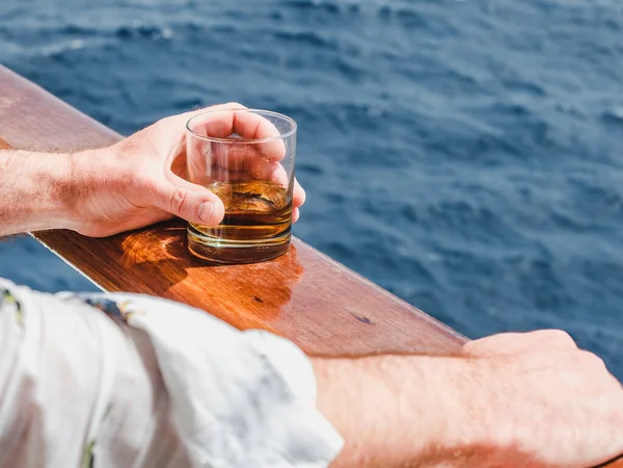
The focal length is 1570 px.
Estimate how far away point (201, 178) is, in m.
1.120
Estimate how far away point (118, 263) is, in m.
1.119
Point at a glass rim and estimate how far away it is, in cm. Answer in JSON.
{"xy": [243, 139], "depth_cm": 110.7}
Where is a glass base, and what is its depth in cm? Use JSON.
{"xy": [236, 249], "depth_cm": 111.1}
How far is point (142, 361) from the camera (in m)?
0.790
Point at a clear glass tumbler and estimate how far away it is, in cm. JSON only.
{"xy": [242, 183], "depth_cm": 112.5}
